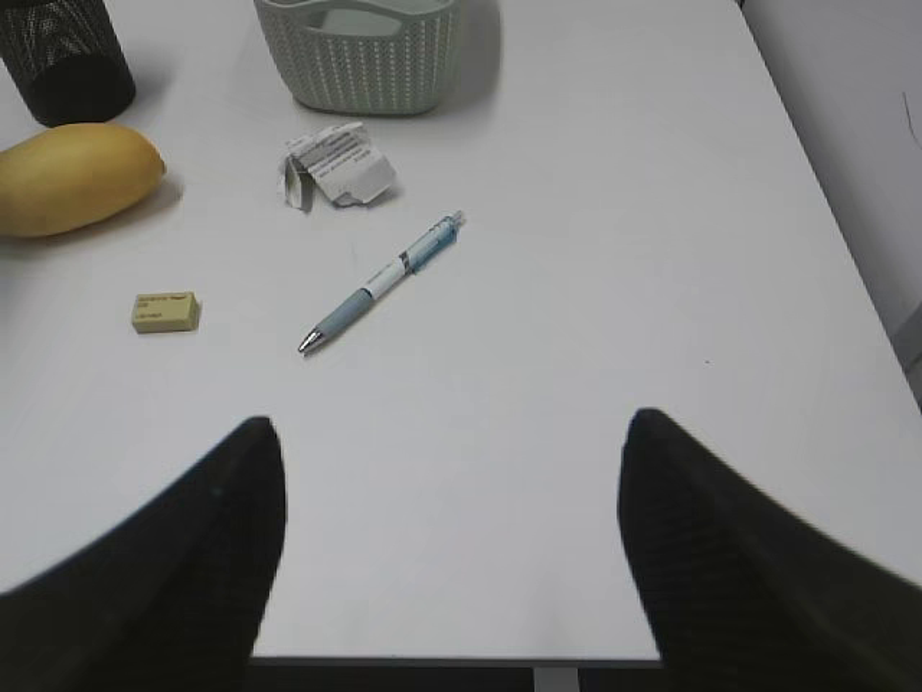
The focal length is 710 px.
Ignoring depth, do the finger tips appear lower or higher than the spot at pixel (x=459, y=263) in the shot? lower
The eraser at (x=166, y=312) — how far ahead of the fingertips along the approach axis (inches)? approximately 10.8 inches
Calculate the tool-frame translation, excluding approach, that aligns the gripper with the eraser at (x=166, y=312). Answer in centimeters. left by 16.0 centimeters, then down by 8.9 centimeters
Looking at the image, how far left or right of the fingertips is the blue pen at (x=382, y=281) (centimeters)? left by 3.9 centimeters
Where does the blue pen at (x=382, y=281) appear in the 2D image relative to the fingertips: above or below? above
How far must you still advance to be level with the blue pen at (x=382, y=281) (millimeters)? approximately 297 millimeters
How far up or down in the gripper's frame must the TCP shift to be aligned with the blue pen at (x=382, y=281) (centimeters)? down by 8.1 centimeters
